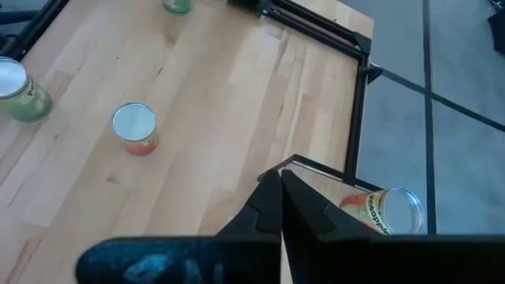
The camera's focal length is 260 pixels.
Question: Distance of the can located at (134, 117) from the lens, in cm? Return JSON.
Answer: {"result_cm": 42.0}

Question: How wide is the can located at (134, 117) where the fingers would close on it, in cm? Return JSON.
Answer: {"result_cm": 6.2}

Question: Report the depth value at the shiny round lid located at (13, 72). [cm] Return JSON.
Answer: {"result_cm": 38.5}

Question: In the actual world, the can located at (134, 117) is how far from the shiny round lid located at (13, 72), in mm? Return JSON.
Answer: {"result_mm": 185}

